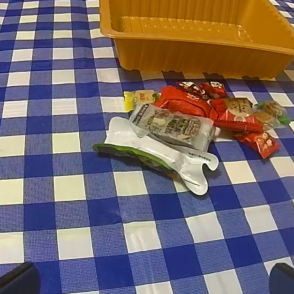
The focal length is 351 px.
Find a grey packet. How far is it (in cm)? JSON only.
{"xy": [174, 126], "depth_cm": 33.8}
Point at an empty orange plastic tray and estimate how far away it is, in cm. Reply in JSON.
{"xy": [202, 51], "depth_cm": 39.5}
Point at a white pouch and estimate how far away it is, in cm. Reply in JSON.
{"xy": [159, 156], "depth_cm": 31.3}
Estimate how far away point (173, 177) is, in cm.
32.0
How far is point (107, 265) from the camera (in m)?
0.262
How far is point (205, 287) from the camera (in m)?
0.260
